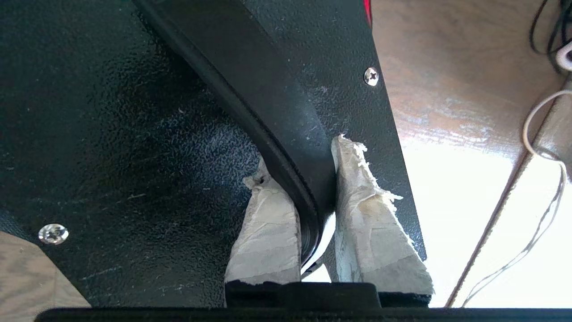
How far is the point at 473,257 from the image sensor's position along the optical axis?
0.675m

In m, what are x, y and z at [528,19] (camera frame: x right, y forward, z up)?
(0.381, 0.447, 0.223)

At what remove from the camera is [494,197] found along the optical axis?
2.048ft

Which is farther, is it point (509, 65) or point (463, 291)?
point (463, 291)

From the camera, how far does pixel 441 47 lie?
16.86 inches

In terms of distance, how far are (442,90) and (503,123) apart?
0.567ft

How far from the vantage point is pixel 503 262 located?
0.705 m

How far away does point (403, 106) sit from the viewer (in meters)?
0.447

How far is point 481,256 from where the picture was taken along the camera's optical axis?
2.193 feet

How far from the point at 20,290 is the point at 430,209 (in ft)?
2.051

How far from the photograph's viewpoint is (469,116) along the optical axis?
49.9cm

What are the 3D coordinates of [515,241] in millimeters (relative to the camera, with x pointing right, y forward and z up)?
(561, 697, -195)

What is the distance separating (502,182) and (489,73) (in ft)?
0.864

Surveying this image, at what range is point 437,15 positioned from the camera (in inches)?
16.04

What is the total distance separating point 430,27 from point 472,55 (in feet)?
0.312

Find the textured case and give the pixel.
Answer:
(111, 133)

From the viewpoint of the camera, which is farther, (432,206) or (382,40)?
(432,206)
